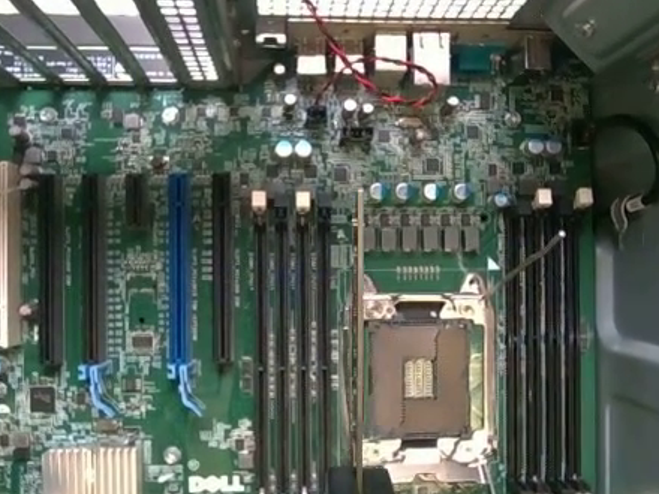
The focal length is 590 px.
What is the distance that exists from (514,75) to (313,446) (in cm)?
20.8

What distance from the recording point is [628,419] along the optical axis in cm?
27.6

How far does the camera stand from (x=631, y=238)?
28.1 centimetres

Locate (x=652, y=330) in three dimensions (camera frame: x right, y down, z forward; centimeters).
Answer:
(14.3, 3.7, 26.3)

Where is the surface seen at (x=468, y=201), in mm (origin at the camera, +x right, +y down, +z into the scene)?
(70, -23, 300)

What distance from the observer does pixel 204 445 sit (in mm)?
284

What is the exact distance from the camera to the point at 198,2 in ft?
0.648

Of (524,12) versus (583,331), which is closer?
(524,12)

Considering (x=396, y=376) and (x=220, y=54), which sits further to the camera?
(x=396, y=376)

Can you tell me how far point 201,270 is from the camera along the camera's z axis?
0.287 meters

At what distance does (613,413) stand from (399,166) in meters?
0.161

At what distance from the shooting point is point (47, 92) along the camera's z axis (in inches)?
11.23

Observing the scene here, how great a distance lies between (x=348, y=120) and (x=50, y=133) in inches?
5.75

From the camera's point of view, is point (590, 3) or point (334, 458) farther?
point (334, 458)

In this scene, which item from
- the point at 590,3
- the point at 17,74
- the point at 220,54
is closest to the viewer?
the point at 590,3

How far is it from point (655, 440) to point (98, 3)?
0.283 meters

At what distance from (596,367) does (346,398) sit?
0.424 feet

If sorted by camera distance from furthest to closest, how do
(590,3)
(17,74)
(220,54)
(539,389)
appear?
(539,389) > (17,74) > (220,54) > (590,3)

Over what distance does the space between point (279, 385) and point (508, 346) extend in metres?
0.116

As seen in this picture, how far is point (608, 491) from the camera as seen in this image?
0.951 ft

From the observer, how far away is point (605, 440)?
0.958 ft

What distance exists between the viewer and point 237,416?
286mm

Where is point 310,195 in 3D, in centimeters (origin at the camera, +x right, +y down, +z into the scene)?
(-0.9, -2.5, 29.1)
